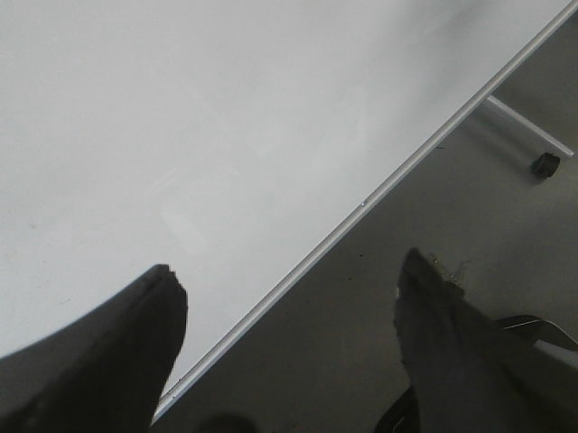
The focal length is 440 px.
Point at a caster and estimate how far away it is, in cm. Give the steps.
Position in the image: (544, 162)
Endpoints: (538, 158), (554, 173)
Size in the image = √((554 - 538)² + (173 - 158)²) = 22 px
Real size ≈ 5.8 cm
Distance from the camera = focal length · real size / size in the image = 440 · 5.8 / 22 = 116.0 cm
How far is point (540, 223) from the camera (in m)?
1.168
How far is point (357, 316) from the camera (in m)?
1.121
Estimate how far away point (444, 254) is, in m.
1.158
